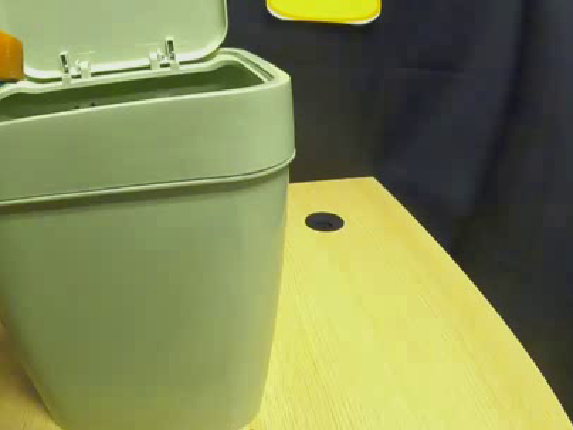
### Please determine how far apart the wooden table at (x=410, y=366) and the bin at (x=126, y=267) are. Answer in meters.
Best guess: 0.296 m.

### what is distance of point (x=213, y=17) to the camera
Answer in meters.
Estimated at 0.334 m.

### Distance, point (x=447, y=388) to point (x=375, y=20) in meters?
I'd say 0.494 m.

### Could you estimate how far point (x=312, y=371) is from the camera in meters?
Estimated at 0.388 m.

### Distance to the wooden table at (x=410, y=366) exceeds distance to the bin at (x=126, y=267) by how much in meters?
By about 0.175 m.

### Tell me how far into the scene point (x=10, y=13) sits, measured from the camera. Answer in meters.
Approximately 0.285 m.

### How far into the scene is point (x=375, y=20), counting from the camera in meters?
Roughly 0.567 m from the viewpoint.

